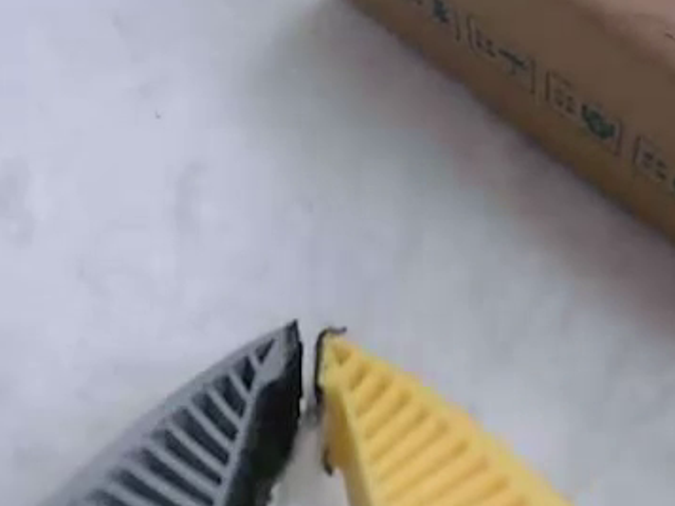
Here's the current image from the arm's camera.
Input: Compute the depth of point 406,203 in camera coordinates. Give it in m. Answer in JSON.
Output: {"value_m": 0.195}
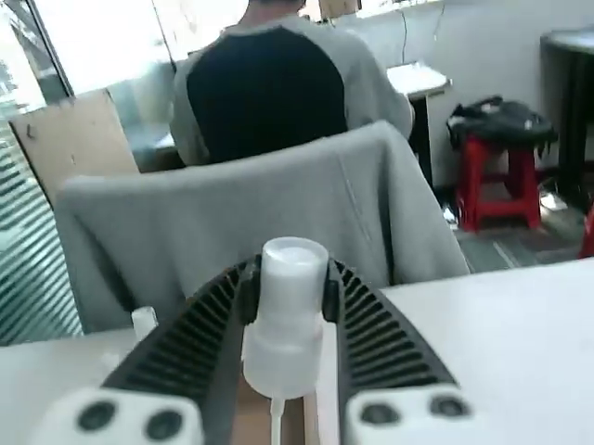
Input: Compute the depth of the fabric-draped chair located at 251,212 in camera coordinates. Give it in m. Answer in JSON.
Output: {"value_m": 0.475}
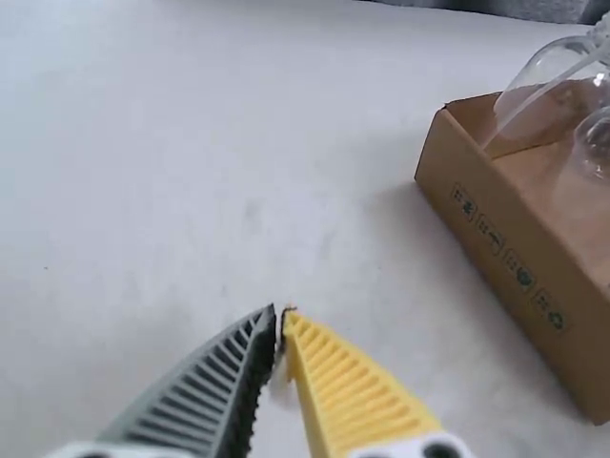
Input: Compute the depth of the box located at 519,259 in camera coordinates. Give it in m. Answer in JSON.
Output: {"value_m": 0.194}
